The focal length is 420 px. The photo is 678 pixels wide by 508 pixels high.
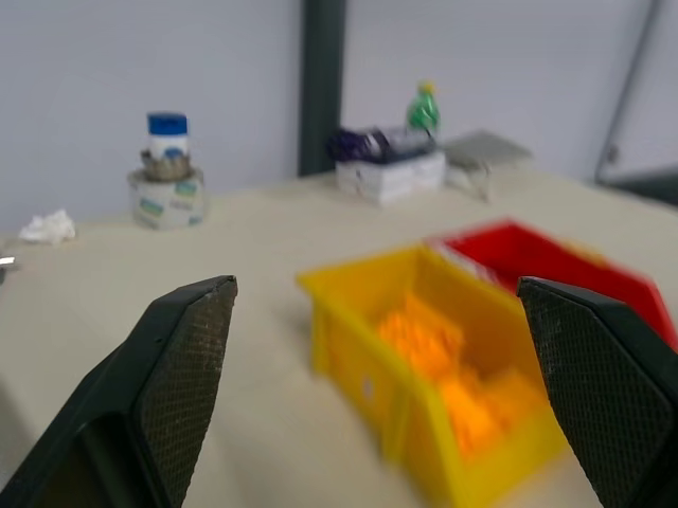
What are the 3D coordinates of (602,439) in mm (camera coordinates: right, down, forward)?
(44, 31, 70)

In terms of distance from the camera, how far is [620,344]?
6.6 centimetres

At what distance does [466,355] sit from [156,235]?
1.262 ft

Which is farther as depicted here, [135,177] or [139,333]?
[135,177]

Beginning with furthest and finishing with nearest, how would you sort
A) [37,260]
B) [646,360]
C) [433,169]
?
[433,169] > [37,260] > [646,360]

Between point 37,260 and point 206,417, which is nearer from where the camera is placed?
point 206,417

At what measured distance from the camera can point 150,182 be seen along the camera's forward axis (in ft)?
1.66

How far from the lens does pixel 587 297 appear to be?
7.8cm

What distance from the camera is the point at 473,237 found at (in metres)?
0.38

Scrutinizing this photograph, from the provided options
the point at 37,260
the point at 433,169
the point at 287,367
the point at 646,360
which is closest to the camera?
the point at 646,360

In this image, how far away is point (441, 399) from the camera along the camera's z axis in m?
0.20

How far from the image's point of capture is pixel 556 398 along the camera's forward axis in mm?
84

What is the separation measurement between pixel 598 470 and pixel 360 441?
0.688 ft

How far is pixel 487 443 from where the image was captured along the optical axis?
213 millimetres

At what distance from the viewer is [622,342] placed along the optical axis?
0.216 ft

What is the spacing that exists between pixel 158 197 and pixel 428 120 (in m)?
0.49

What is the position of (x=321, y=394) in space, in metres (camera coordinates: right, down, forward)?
(-0.012, 0.098, 0.295)

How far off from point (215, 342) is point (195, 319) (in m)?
0.01

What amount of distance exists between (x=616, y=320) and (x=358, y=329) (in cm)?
18.1

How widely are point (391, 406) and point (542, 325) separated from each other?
15.6 centimetres

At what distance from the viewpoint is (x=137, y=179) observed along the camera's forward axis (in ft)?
1.67

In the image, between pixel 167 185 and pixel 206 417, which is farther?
pixel 167 185

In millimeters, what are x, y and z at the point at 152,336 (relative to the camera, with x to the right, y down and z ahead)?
(-30, 13, 68)
